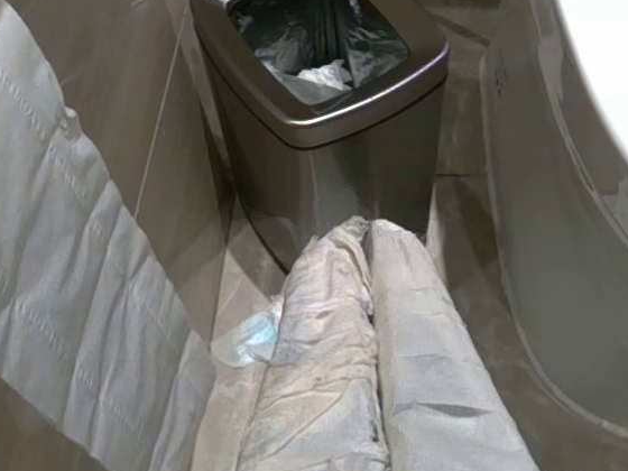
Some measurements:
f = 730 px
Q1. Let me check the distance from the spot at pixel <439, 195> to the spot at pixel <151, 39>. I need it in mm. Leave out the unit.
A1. 451

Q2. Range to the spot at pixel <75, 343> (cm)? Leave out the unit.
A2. 27

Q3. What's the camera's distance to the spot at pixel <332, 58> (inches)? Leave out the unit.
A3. 32

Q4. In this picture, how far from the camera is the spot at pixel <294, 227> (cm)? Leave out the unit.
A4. 76

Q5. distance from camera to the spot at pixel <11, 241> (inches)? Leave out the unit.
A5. 9

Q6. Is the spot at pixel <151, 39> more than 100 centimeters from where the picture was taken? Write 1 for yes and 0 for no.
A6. 0

